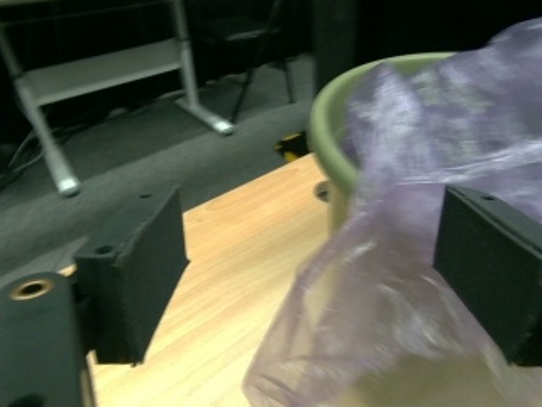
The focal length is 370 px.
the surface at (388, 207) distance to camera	0.14 m
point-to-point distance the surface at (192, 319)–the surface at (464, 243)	0.28 m
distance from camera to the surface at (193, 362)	0.29 m
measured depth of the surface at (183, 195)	1.51 m
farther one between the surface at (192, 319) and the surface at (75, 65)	the surface at (75, 65)
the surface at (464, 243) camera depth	0.09 m
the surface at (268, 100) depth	2.17 m
